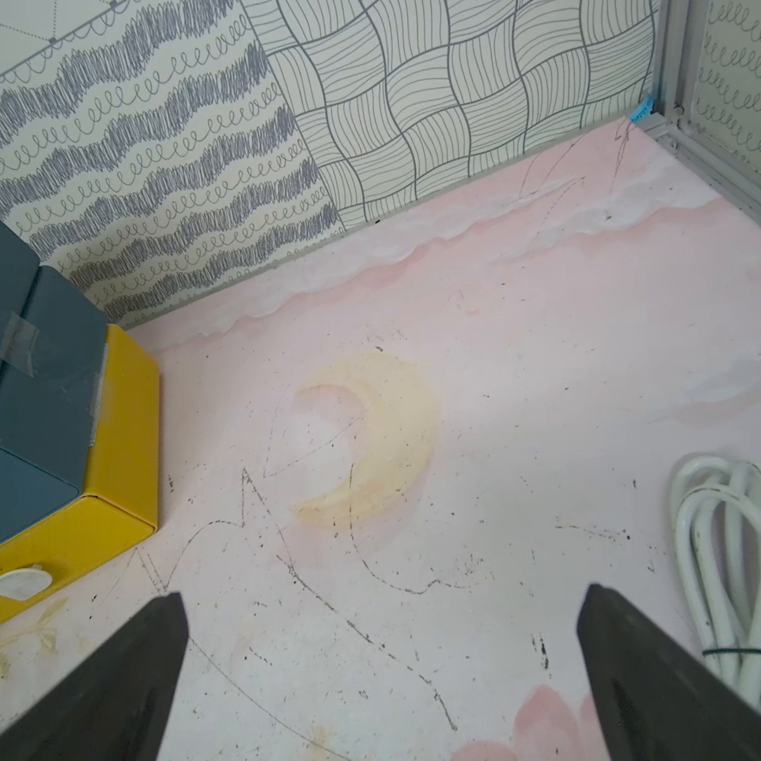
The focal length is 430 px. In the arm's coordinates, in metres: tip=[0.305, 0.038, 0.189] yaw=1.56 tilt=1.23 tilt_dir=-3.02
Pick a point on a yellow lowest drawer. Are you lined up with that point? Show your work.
Yellow lowest drawer: pixel (111, 519)
Where the gripper would land, going straight down: (495, 715)
Gap right in the picture ≈ -0.265 m
Gap up in the picture ≈ 0.114 m
Picture right, in the arm's axes = (cos(yaw), sin(yaw)) = (cos(1.56), sin(1.56)) = (0.011, 1.000)
Picture up, in the arm's axes = (-sin(yaw), cos(yaw)) = (-1.000, 0.011)
Move = gap right × picture right + gap up × picture up = -0.265 × (0.011, 1.000) + 0.114 × (-1.000, 0.011) = (-0.117, -0.264) m
Goal = tip + move = (0.305, 0.038) + (-0.117, -0.264) = (0.188, -0.226) m
Distance to move = √((-0.117)² + (-0.264)²) = 0.289 m
Lined up (within 0.02 m)? 0.289 ≥ 0.02, so no
